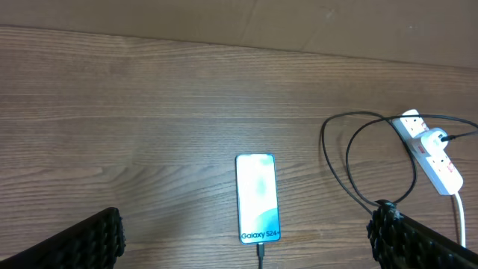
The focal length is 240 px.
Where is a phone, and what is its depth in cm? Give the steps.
Position in the image: (259, 224)
Edges: (254, 154), (260, 242)
Size in pixels = √((260 - 254)² + (242 - 154)²) = 88 px
True size ≈ 15.8 cm
Depth = focal length × true size / size in pixels = 240 × 15.8 / 88 = 43.1 cm
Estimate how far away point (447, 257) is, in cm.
6.4
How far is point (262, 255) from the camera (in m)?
0.43
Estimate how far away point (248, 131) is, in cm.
48.1
